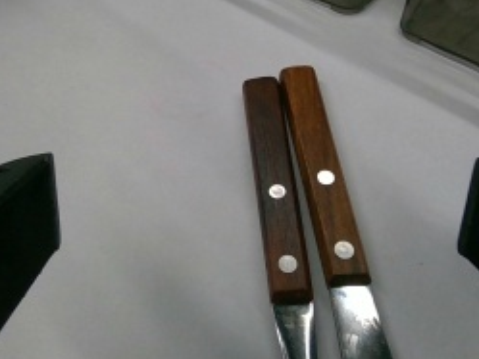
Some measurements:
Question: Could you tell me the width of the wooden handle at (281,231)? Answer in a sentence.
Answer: The estimated width of the wooden handle at (281,231) is 1.3 centimetres.

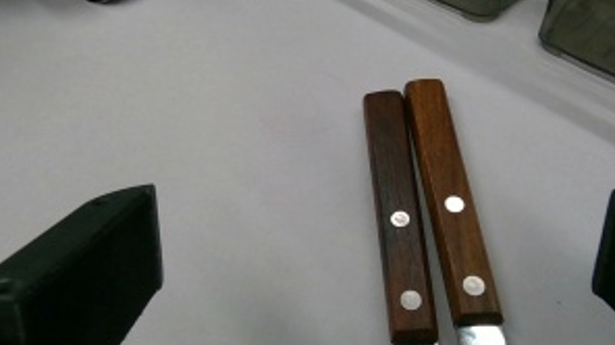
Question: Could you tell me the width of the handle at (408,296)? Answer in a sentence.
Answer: The estimated width of the handle at (408,296) is 1.3 centimetres.

